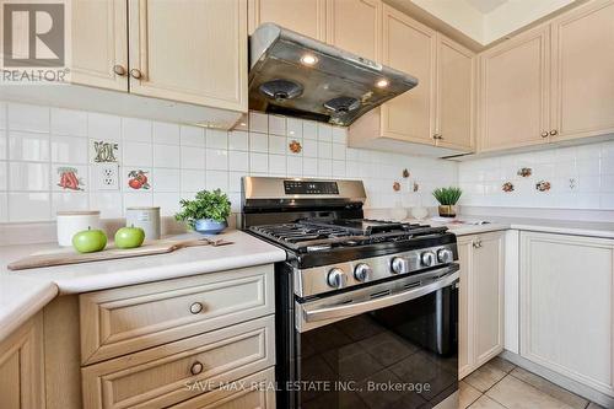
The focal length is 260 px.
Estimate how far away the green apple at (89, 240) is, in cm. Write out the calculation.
Edges: (71, 240), (107, 240)
Physical size ≈ 10.7 cm
Apparent size = 107 - 71 = 36 px
Depth = focal length * physical size / apparent size = 260 * 10.7 / 36 = 77.3 cm
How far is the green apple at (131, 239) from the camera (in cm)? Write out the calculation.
Edges: (114, 237), (145, 237)
Physical size ≈ 10.1 cm
Apparent size = 145 - 114 = 31 px
Depth = focal length * physical size / apparent size = 260 * 10.1 / 31 = 84.7 cm
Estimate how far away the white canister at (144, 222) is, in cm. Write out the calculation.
Edges: (125, 223), (160, 223)
Physical size ≈ 13.9 cm
Apparent size = 160 - 125 = 35 px
Depth = focal length * physical size / apparent size = 260 * 13.9 / 35 = 103.3 cm
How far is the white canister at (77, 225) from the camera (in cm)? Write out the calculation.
Edges: (56, 227), (100, 227)
Physical size ≈ 15.6 cm
Apparent size = 100 - 56 = 44 px
Depth = focal length * physical size / apparent size = 260 * 15.6 / 44 = 92.2 cm
